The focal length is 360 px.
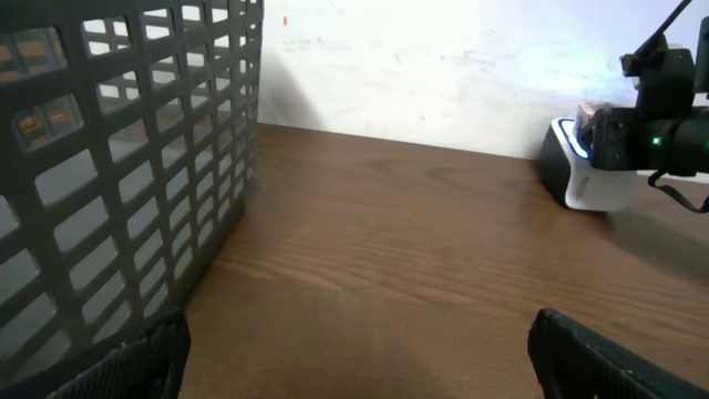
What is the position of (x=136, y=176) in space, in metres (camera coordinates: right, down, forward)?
(-0.113, -0.012, 0.183)

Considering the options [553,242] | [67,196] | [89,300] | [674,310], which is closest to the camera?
[67,196]

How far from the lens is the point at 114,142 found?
166 mm

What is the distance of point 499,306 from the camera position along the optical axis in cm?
31.8

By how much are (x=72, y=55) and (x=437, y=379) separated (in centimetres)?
27.2

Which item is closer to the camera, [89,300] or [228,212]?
[89,300]

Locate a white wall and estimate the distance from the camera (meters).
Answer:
[444,55], 0.525 meters

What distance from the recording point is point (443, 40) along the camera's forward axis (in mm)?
515

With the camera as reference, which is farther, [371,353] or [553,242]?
[553,242]

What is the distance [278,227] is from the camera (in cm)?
38.3

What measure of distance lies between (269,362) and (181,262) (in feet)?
0.311

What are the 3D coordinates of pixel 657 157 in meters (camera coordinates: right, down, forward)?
(0.283, -0.040, 0.335)

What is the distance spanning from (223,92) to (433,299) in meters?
0.241

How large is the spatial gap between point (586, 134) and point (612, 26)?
19.3 centimetres

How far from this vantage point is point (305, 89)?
0.577 metres

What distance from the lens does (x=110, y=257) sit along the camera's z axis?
177mm

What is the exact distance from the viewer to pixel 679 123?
0.316m

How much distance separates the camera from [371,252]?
0.364m
